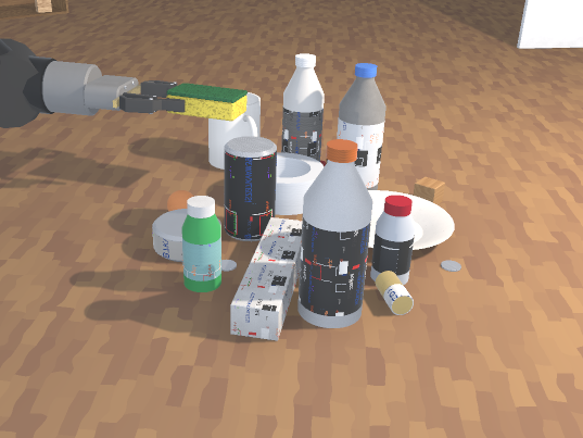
Input: the depth at the point at x=165, y=228?
[1] 121 centimeters
[2] 81 centimeters
[3] 180 centimeters
Output: 2
Input: What's the range from the camera to the point at x=150, y=214?
[1] 20 centimeters
[2] 92 centimeters
[3] 33 centimeters
[4] 55 centimeters
Output: 2
Input: Quick one: depth of the bottle at x=364, y=123?
[1] 45 centimeters
[2] 95 centimeters
[3] 22 centimeters
[4] 197 centimeters
Output: 2
Input: quick q: the can at x=249, y=186 under 59 centimeters from the cam?
[1] No
[2] Yes
Output: 1
Input: From the camera's point of view, is the point at x=492, y=142 more than 80 centimeters away?
[1] No
[2] Yes
Output: 2
Input: What depth would a depth sensor at the camera report for the point at x=11, y=80?
[1] 92 centimeters
[2] 60 centimeters
Output: 1
Input: From where this photo was taken, how far away is the point at x=317, y=229?
[1] 21 centimeters
[2] 66 centimeters
[3] 45 centimeters
[4] 31 centimeters
Output: 2
